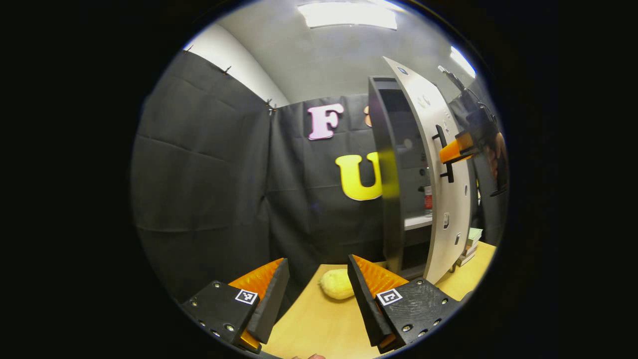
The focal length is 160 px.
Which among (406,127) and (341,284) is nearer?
(341,284)

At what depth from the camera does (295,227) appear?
42.28 inches

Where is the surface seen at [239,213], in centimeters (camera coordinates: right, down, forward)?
(-52.7, 24.1, 96.4)

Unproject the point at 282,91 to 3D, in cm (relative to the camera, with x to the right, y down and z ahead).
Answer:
(-79.1, -225.5, 294.3)

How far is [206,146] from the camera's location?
78.9cm

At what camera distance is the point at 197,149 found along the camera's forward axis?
0.73 m

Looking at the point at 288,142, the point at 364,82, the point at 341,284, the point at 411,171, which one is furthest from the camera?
the point at 364,82

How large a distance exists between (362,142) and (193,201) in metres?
1.14

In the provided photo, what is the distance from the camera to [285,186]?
3.773 feet

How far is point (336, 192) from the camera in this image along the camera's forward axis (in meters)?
1.00

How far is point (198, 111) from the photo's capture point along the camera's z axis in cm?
70.8

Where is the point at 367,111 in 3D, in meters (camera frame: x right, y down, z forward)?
(0.381, -0.619, 1.085)

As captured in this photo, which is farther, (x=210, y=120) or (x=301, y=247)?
(x=301, y=247)

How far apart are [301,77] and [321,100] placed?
78.82 inches

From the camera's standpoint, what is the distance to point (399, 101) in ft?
2.00

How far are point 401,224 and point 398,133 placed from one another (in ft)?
1.81

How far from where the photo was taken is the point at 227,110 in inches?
37.23

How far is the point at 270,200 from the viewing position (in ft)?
3.91

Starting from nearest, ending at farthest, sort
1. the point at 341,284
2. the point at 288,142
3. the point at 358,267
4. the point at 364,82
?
the point at 358,267
the point at 341,284
the point at 288,142
the point at 364,82

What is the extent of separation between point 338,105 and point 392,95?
673 millimetres

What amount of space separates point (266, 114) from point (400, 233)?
156.9 cm

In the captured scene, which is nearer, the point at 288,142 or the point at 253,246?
the point at 253,246

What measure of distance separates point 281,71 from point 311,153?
2.57 metres
